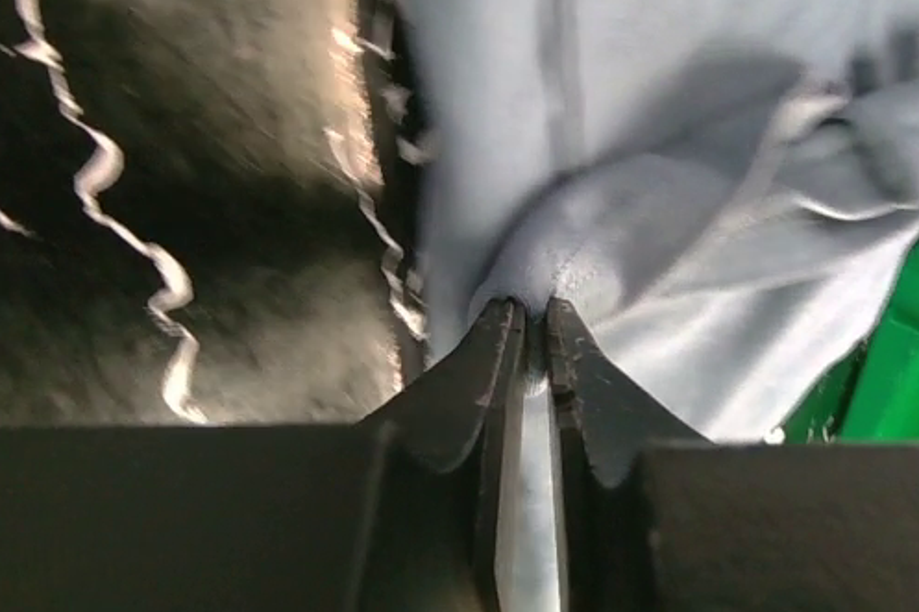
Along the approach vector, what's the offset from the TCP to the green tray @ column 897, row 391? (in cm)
13.1 centimetres.
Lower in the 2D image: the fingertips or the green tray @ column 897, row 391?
The green tray @ column 897, row 391.
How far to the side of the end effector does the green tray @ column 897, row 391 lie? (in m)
Right by 0.228 metres.
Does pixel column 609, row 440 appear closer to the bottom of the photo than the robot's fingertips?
Yes.
